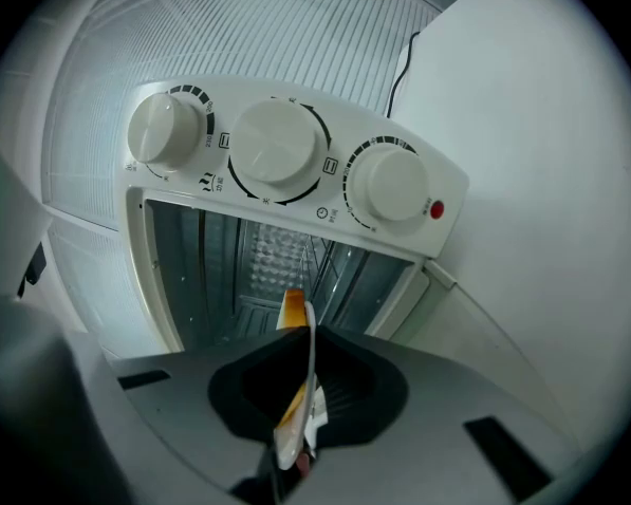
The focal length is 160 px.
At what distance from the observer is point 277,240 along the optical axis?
13.32 inches

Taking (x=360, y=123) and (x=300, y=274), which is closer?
(x=360, y=123)

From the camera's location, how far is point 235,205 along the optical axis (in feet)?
0.257

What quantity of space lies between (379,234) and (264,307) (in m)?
0.362

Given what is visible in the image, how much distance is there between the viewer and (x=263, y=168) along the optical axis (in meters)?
0.063

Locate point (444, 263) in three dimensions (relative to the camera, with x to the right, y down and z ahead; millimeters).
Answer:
(123, 11, 129)

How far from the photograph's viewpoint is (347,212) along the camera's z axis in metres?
0.086

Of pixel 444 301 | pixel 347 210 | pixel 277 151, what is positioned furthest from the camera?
pixel 444 301

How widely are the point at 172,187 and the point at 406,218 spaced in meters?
0.131

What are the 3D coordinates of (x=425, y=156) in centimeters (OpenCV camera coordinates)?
(7.0, -6.0, 8.1)

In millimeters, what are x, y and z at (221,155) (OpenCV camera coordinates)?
(-47, -48, 65)

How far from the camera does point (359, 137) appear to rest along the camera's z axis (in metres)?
0.071

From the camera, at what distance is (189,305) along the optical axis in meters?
0.161

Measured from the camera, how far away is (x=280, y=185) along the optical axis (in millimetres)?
74

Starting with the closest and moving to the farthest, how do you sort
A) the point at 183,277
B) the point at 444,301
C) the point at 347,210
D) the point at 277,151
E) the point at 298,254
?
the point at 277,151 → the point at 347,210 → the point at 444,301 → the point at 183,277 → the point at 298,254

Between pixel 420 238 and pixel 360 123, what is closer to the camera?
pixel 360 123

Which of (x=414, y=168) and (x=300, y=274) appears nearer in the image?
(x=414, y=168)

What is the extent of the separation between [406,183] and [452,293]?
0.110 meters

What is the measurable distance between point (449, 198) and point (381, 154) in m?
0.074

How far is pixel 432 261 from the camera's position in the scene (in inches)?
4.73

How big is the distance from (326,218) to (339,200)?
0.012 metres

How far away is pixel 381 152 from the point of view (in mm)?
71

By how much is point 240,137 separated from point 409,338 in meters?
0.209
